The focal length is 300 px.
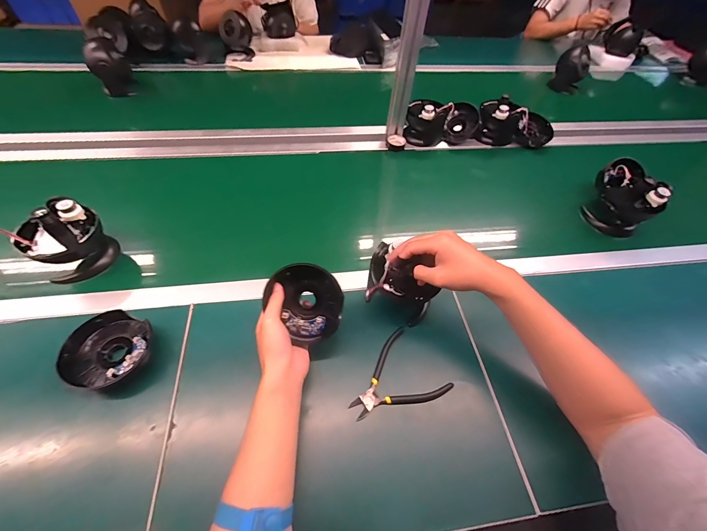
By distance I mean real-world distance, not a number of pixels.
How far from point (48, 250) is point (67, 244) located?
0.026 metres

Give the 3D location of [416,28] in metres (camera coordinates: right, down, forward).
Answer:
(0.136, -0.506, 0.644)

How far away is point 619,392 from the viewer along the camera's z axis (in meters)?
0.347

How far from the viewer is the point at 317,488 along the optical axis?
38.1cm

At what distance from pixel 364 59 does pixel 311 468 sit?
130.2 centimetres

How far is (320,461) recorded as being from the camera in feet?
1.319

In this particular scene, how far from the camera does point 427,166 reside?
943mm

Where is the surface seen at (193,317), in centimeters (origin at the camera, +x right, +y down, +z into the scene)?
(-26.9, 8.8, 50.7)

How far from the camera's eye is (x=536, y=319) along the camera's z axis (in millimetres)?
380

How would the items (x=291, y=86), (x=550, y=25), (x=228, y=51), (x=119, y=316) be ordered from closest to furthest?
1. (x=119, y=316)
2. (x=228, y=51)
3. (x=291, y=86)
4. (x=550, y=25)

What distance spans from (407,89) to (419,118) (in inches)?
3.08

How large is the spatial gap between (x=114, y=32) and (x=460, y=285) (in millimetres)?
1288

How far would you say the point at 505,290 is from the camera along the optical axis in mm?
388

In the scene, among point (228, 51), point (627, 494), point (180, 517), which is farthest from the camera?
point (228, 51)

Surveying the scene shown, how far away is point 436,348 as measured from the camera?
0.494 metres

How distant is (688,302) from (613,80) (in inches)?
45.74

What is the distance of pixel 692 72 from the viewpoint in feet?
3.564

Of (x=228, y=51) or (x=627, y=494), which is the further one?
(x=228, y=51)

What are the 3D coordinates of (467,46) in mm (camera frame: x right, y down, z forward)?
(621, -1185, 1636)

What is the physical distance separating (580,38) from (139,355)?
2014 mm

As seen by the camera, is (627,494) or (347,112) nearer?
(627,494)

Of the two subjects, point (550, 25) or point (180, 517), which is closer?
point (180, 517)

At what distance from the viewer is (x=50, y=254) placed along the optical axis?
1.629ft
